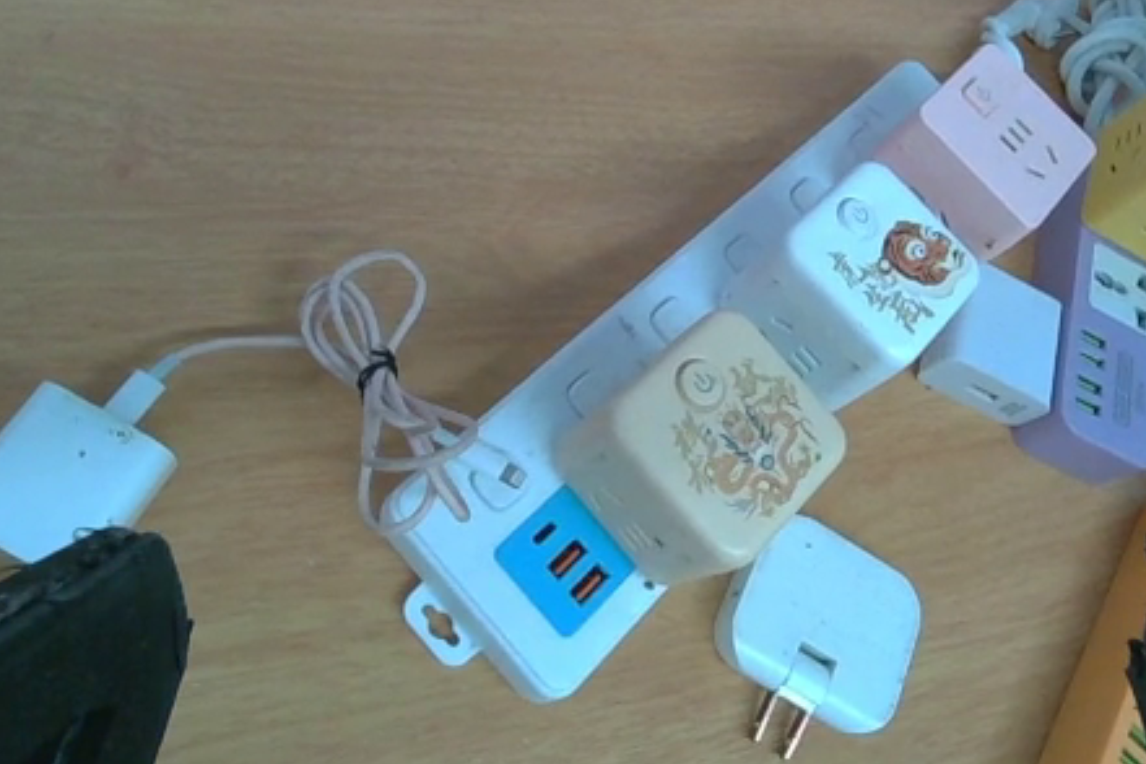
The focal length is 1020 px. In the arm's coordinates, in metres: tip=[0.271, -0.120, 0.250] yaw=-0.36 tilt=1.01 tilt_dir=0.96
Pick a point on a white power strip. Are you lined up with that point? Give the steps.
White power strip: pixel (466, 609)
Where the gripper would land if lowered straight down: (344, 719)
Error right in the picture: about 0.028 m
Error up in the picture: about 0.029 m
Picture right, in the arm's axes = (cos(yaw), sin(yaw)) = (cos(-0.36), sin(-0.36)) = (0.936, -0.352)
Picture up, in the arm's axes = (-sin(yaw), cos(yaw)) = (0.352, 0.936)
Move = error right * picture right + error up * picture up = 0.028 * (0.936, -0.352) + 0.029 * (0.352, 0.936) = (0.036, 0.017) m
Goal = tip + move = (0.271, -0.120) + (0.036, 0.017) = (0.307, -0.103) m
Distance to move = sqrt(0.036^2 + 0.017^2) = 0.040 m
Lined up (within 0.02 m)? 0.040 >= 0.02, so no
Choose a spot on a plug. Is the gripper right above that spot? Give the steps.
Plug: pixel (819, 617)
Where the gripper would land if lowered straight down: (344, 719)
Error right in the picture: about 0.149 m
Error up in the picture: about 0.036 m
Picture right, in the arm's axes = (cos(yaw), sin(yaw)) = (cos(-0.36), sin(-0.36)) = (0.936, -0.352)
Picture up, in the arm's axes = (-sin(yaw), cos(yaw)) = (0.352, 0.936)
Move = error right * picture right + error up * picture up = 0.149 * (0.936, -0.352) + 0.036 * (0.352, 0.936) = (0.152, -0.019) m
Goal = tip + move = (0.271, -0.120) + (0.152, -0.019) = (0.423, -0.139) m
Distance to move = sqrt(0.152^2 + (-0.019)^2) = 0.153 m
Lined up (within 0.02 m)? 0.153 >= 0.02, so no
